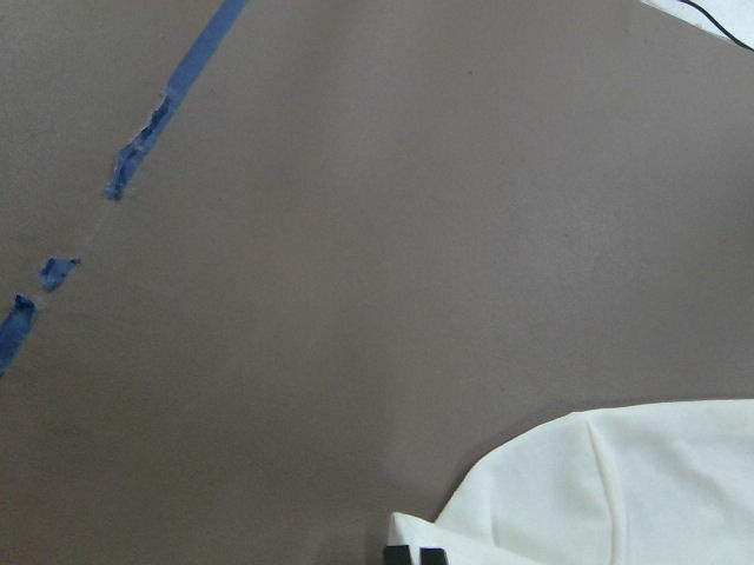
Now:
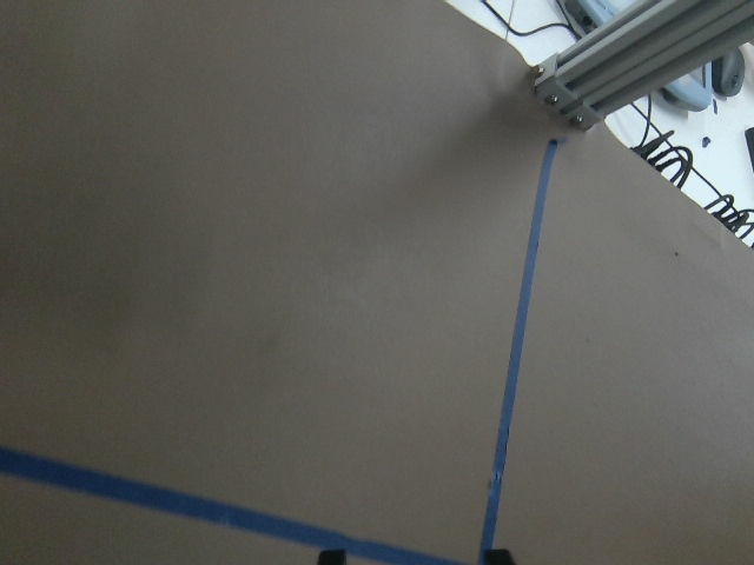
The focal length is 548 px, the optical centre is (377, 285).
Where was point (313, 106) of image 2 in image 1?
[596, 201]
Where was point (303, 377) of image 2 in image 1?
out of view
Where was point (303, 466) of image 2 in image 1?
out of view
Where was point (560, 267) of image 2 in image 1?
out of view
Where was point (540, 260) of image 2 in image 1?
out of view
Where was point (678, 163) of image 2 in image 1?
out of view
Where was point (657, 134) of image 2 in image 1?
out of view
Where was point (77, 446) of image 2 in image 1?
out of view
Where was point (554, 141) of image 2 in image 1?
out of view
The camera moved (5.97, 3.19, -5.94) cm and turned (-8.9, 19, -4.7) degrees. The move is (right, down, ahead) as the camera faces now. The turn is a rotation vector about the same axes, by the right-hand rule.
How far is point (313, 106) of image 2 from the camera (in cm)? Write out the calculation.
Same point in image 1: (596, 201)
Lens distortion: small
Corrected for the turn = (596, 201) rotated by (8.9, -19, 4.7) degrees = (416, 131)
Disparity in x = 416 - 313 = 103 px
Pixels from centre = 416 - 377 = 39 px
Depth = (focal length × move right - pixels from centre × move ahead) / disparity = (548 × 5.97 - 39 × (-5.94)) / 103 = (3271.56 - (-231.66)) / 103 = 3503.22 / 103 = 34.0 cm
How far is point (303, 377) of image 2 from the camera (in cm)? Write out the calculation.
Same point in image 1: out of view, so can't triangulate
Depth ≈ 29.7 cm
